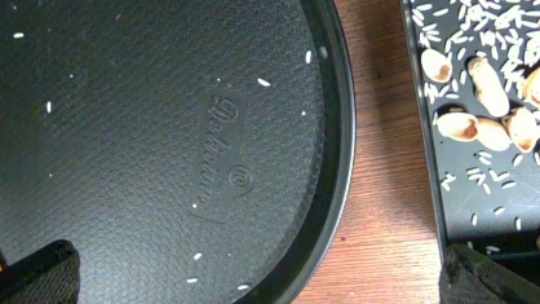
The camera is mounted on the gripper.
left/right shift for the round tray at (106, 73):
Left: 9.1 centimetres.
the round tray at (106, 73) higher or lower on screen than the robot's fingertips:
Higher.
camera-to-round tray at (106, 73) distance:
25.1 centimetres.
